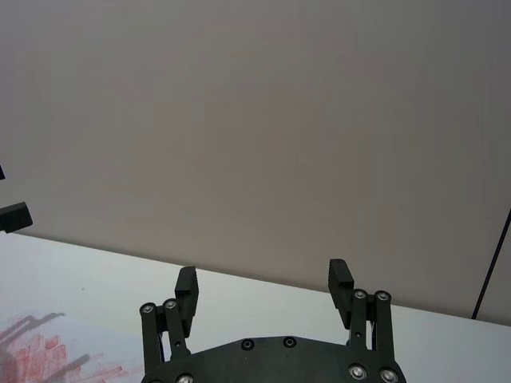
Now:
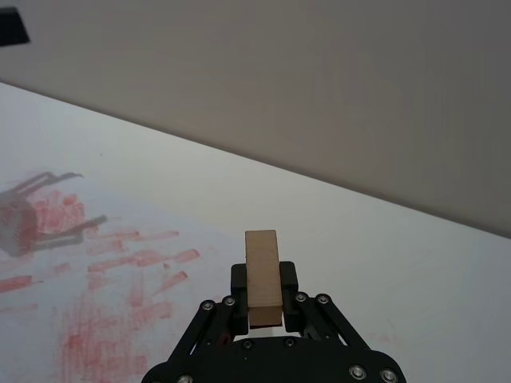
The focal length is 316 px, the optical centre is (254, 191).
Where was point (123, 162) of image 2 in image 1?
[103, 294]
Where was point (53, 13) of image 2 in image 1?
[40, 168]
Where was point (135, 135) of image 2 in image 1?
[114, 264]
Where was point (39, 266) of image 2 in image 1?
out of view
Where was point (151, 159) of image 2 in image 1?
[130, 287]
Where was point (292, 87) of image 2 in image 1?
[250, 210]
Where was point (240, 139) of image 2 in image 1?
[211, 256]
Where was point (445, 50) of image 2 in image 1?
[361, 175]
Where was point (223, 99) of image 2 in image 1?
[192, 224]
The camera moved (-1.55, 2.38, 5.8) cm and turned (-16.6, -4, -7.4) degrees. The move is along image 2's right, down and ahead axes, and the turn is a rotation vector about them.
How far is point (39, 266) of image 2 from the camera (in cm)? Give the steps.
In image 1: out of view, so can't triangulate
Estimated depth ≈ 27.0 cm
